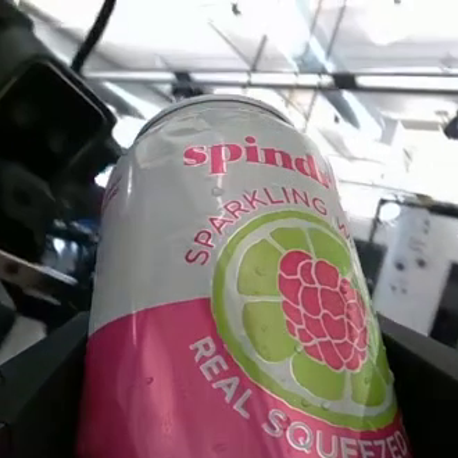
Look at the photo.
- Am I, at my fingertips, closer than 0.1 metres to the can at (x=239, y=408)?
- Yes.
